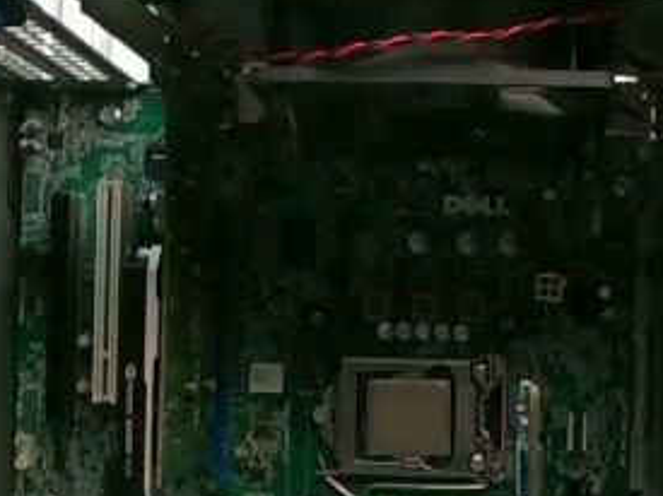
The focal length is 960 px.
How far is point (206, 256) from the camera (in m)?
0.346
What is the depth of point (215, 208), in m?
0.361
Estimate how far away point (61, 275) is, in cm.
37.1
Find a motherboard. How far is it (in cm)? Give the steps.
Location: (290, 311)
Edge pixels: (17, 391), (634, 415)
Size in the image = √((634 - 17)² + (415 - 391)²) = 617 px
True size ≈ 24.3 cm
Distance = focal length · true size / size in the image = 960 · 24.3 / 617 = 37.8 cm
